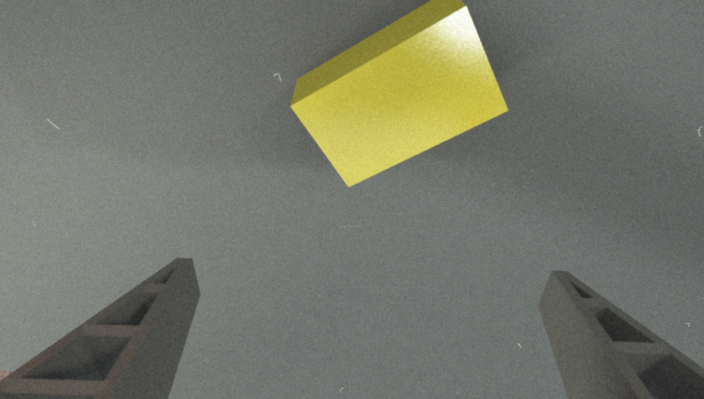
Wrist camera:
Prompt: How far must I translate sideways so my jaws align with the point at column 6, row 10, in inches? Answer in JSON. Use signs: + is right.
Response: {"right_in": -4.8}

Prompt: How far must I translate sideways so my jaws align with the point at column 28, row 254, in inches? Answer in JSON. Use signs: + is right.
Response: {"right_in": -6.4}

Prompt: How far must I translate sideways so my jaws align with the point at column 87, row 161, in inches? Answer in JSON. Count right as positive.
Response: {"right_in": -4.6}

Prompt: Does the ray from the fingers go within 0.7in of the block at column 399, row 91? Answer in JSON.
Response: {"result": false}

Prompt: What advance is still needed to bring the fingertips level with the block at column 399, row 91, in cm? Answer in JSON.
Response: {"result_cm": 3.9}

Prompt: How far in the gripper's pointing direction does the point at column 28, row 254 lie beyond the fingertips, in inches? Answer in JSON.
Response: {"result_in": 2.5}

